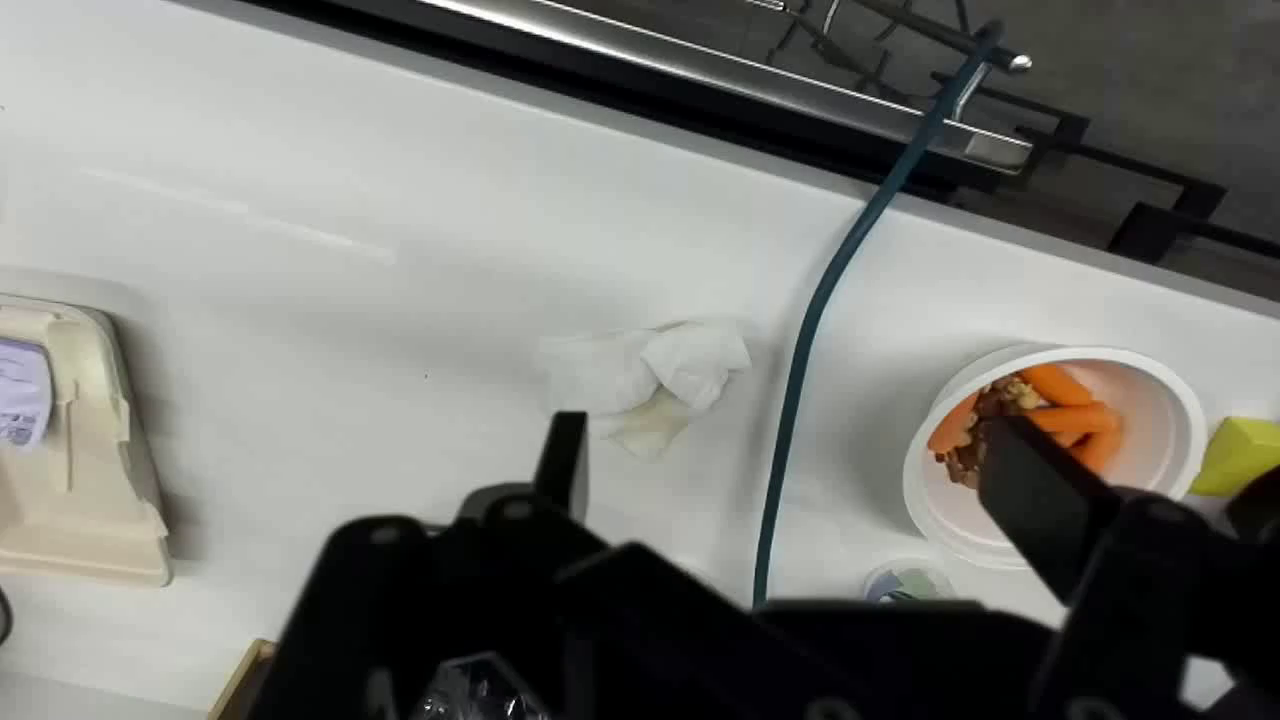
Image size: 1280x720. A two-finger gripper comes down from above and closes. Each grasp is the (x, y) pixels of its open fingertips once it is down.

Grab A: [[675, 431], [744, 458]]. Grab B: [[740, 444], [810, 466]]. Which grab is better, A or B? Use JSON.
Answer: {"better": "B", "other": "misses"}

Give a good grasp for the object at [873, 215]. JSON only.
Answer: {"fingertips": [[764, 381], [813, 391]]}

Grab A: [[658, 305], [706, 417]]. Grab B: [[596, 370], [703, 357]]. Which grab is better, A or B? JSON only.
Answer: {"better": "A", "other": "too_narrow"}

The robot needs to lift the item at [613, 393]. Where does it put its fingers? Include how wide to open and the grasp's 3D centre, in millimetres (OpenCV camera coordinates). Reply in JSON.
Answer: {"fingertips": [[635, 317], [662, 407]], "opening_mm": 64, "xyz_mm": [3, 1, 433]}

